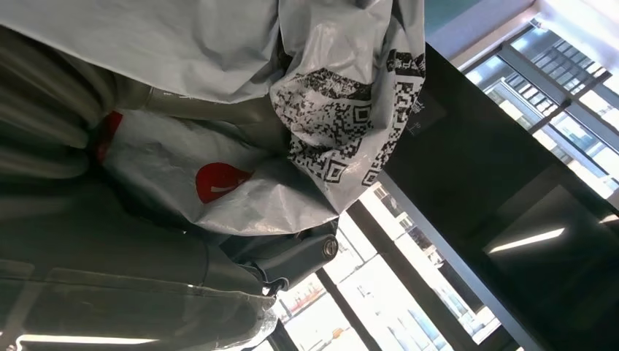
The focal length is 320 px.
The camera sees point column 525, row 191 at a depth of 31.9 centimeters.
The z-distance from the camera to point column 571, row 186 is 31.6 centimeters.
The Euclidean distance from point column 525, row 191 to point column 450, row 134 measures 9.5 centimeters.
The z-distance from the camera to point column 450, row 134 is 34.9 centimeters.
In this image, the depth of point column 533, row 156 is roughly 33.1 centimeters.
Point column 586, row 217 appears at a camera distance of 30.3 centimeters.
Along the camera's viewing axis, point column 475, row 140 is 34.3 centimeters out.
